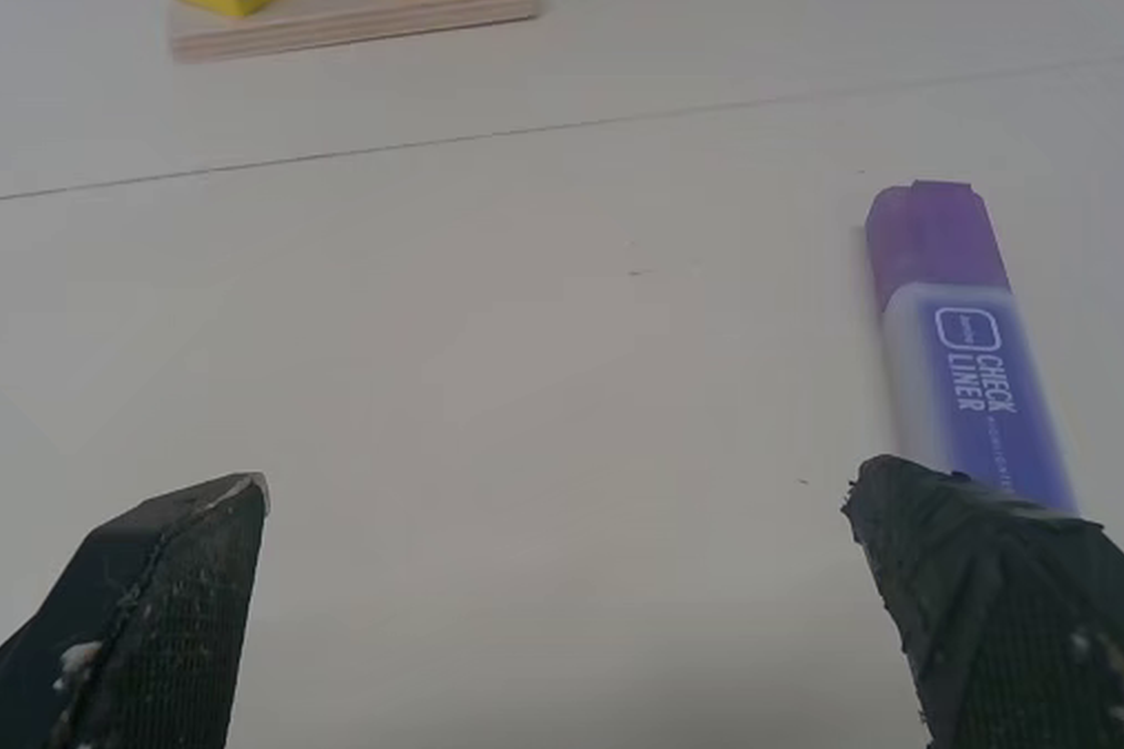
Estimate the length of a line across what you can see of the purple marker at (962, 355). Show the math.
Actual size ≈ 2.8 cm
Edge pixels: (892, 376), (1024, 338)
Apparent size = √((1024 - 892)² + (376 - 338)²) = 137 px
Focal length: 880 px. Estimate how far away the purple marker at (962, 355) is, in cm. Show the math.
Distance = focal length × actual size / apparent size = 880 × 2.8 / 137 = 18.0 cm
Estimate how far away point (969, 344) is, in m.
0.184
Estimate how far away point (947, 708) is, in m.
0.082
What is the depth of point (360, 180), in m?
0.264
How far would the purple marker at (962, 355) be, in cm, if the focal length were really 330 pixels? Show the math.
Distance = focal length × actual size / apparent size = 330 × 2.8 / 137 = 6.7 cm
